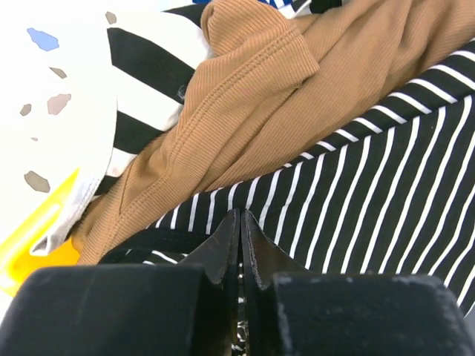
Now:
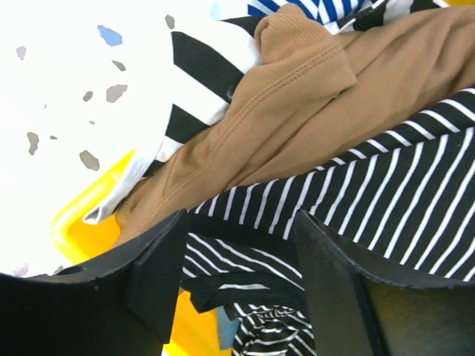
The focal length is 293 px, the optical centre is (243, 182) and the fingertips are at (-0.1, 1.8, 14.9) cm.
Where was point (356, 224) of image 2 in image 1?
[332, 222]
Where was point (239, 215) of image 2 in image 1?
[205, 225]
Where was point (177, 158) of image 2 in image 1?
[131, 171]
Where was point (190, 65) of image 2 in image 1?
[131, 65]
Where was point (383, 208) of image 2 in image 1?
[359, 203]
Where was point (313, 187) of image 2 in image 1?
[281, 186]
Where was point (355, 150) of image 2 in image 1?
[324, 143]
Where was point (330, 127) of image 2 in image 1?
[295, 120]
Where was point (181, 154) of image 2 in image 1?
[135, 166]
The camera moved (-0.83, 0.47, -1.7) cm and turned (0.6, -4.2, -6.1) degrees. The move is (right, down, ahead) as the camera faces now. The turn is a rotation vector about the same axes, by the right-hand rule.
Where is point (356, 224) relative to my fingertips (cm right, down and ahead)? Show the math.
In image 1: (332, 222)
Lens distortion: small
With the camera's turn undone = (332, 222) rotated by (-0.6, 4.2, 6.1) degrees = (351, 237)
Parallax in y = 237 − 224 = 13 px
Pixels from centre = 237 − 182 = 55 px
Depth = (focal length × move down − pixels from centre × move ahead) / parallax = (293 × 0.47 − 55 × (-1.7)) / 13 = (137.71 − (-93.5)) / 13 = 231.21 / 13 = 17.8 cm
Right of the camera = (x − centre x) × depth / focal length = (356 − 243) × 17.8 / 293 = 6.9 cm
Down from the camera = (y − centre y) × depth / focal length = (224 − 182) × 17.8 / 293 = 2.6 cm
Offset = (right, down, depth) − fingertips = (6.9, 2.6, 17.8) − (-0.1, 1.8, 14.9) = (7.0, 0.8, 2.9) cm
If I closed now, would that point be between the fingertips? no
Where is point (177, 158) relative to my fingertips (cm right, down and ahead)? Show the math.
In image 1: (131, 171)
Lens distortion: small
With the camera's turn undone = (131, 171) rotated by (-0.6, 4.2, 6.1) degrees = (157, 164)
Parallax in x = 157 − 177 = -20 px
Pixels from centre = 157 − 243 = -86 px
Depth = (focal length × move right − pixels from centre × move ahead) / parallax = (293 × (-0.83) − (-86) × (-1.7)) / (-20) = (-243.19 − 146.2) / (-20) = -389.39 / (-20) = 19.5 cm
Right of the camera = (x − centre x) × depth / focal length = (177 − 243) × 19.5 / 293 = -4.4 cm
Down from the camera = (y − centre y) × depth / focal length = (158 − 182) × 19.5 / 293 = -1.6 cm
Offset = (right, down, depth) − fingertips = (-4.4, -1.6, 19.5) − (-0.1, 1.8, 14.9) = (-4.3, -3.4, 4.6) cm
If I closed now, would that point be between the fingertips? no
